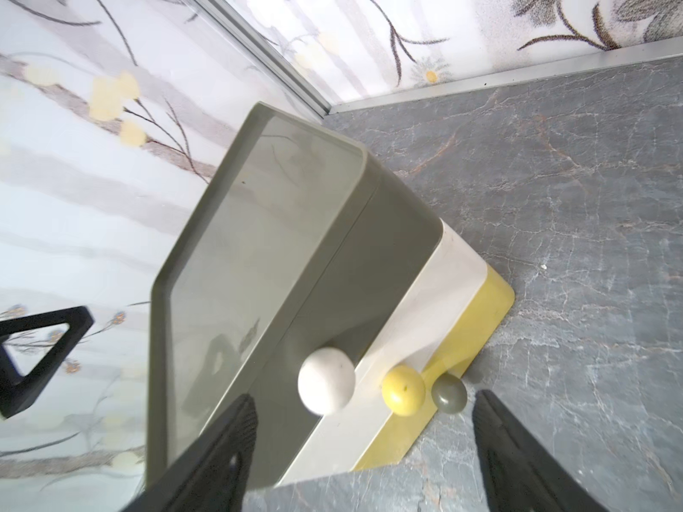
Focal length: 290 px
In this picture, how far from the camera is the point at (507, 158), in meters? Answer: Looks like 0.302 meters.
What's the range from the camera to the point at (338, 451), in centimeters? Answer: The depth is 20.6 centimeters.
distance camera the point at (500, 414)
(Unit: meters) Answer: Approximately 0.078 meters.
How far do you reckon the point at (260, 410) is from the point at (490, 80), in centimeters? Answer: Looks like 42.0 centimeters.
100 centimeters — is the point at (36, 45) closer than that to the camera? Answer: Yes
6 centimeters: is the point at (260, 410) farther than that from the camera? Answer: Yes
